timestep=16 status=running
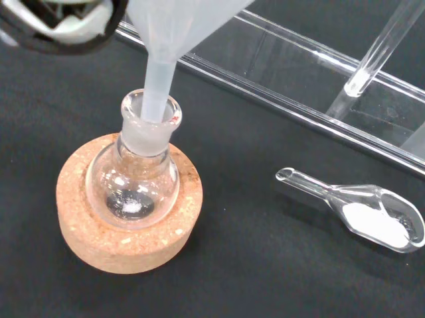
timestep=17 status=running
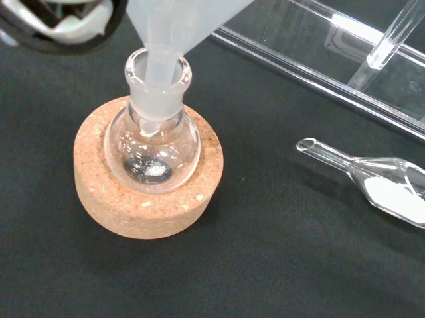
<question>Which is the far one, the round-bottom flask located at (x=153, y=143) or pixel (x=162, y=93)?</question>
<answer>the round-bottom flask located at (x=153, y=143)</answer>
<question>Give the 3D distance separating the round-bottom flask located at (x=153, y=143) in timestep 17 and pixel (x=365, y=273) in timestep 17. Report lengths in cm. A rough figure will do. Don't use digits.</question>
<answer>fifteen centimetres</answer>
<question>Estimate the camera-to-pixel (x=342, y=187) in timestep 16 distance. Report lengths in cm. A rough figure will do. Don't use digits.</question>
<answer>twenty-eight centimetres</answer>
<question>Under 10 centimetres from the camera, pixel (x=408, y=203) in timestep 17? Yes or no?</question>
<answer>no</answer>
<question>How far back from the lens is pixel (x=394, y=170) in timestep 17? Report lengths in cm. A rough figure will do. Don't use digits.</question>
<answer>twenty-six centimetres</answer>
